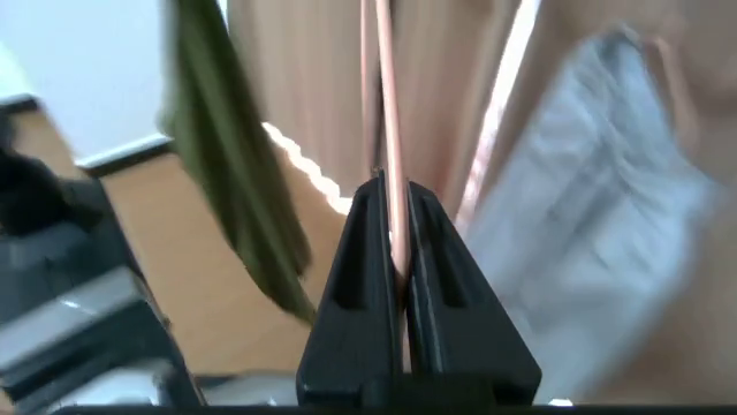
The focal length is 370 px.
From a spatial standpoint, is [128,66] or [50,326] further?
[128,66]

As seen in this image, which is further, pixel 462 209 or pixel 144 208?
pixel 144 208

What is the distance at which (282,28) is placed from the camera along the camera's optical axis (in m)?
1.127

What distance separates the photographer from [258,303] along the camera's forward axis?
1.284m

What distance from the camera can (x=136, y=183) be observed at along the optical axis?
1.698 meters

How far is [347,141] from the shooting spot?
1232 mm

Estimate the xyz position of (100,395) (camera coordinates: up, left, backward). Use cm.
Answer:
(-18.4, 26.0, -36.1)

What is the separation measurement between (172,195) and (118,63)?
0.578 meters

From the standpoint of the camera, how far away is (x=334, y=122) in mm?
1176

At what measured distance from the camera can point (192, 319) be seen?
4.101ft

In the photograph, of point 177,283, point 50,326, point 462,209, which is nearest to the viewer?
point 50,326

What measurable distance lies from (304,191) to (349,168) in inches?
15.34

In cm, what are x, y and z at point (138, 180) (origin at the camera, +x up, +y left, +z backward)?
(12.8, 105.3, -171.0)

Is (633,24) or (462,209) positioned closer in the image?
(633,24)

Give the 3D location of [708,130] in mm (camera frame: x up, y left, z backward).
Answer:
(104, -462, -498)

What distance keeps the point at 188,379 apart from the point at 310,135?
112.5 centimetres

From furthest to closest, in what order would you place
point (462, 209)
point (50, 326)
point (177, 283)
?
1. point (177, 283)
2. point (462, 209)
3. point (50, 326)

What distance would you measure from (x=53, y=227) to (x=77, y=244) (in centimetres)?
5.0

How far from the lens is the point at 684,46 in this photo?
1.539 ft

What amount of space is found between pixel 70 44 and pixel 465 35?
60.16 inches

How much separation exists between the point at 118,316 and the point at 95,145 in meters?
1.647

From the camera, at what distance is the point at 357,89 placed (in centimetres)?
107.3

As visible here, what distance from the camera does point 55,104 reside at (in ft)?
4.912
